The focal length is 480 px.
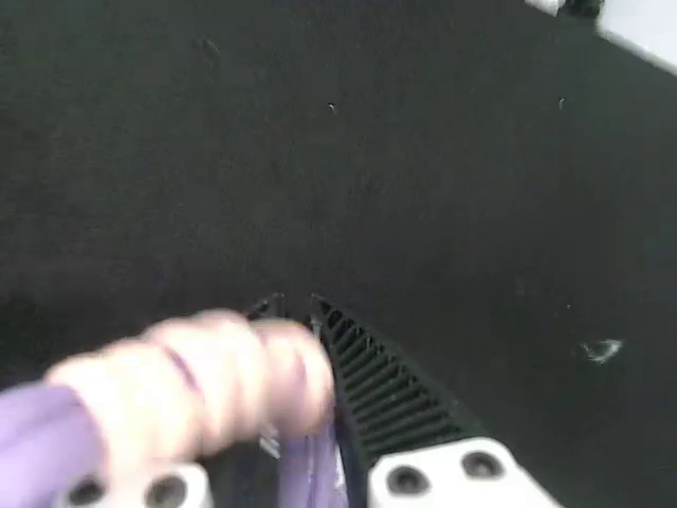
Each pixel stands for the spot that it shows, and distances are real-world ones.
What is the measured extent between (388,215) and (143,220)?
0.119 metres

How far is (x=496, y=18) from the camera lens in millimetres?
259

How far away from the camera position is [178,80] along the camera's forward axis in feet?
0.764

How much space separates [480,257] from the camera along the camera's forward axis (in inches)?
9.78

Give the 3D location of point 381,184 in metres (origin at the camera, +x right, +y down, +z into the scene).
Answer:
(0.025, -0.033, 0.243)

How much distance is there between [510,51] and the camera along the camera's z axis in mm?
259

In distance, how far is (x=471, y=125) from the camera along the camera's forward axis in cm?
25.3

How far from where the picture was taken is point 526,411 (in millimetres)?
246

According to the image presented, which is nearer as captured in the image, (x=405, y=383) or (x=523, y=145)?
(x=405, y=383)

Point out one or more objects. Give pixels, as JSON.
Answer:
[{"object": "purple strap", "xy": [43, 435]}]

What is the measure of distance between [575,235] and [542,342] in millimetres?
60

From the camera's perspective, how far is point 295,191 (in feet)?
0.778

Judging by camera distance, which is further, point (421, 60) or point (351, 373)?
point (421, 60)

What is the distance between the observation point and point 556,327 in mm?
252

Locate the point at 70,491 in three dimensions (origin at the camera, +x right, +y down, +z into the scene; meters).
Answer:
(-0.040, 0.037, 0.073)

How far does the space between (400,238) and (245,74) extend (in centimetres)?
11.2

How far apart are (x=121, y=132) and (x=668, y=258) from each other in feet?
0.965
